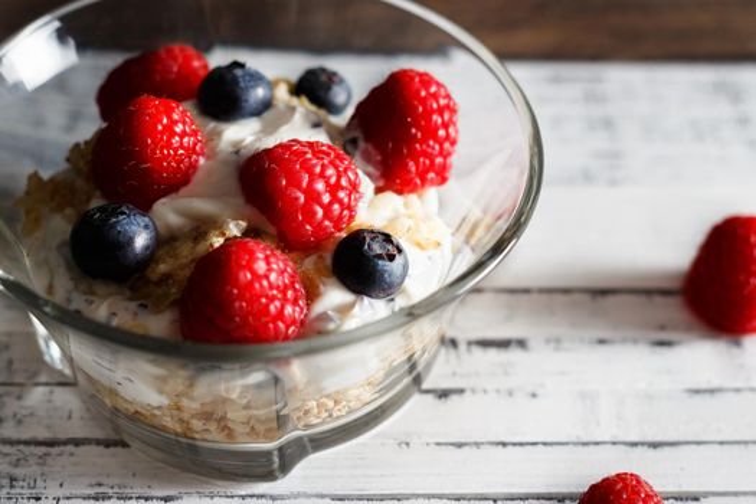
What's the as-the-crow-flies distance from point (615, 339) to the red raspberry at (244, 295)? 9.9 cm
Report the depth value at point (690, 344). 34.3 cm
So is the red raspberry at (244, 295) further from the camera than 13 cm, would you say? yes
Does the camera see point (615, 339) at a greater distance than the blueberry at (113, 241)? yes
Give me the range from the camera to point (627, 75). 40.7 cm
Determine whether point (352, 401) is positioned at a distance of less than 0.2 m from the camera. no
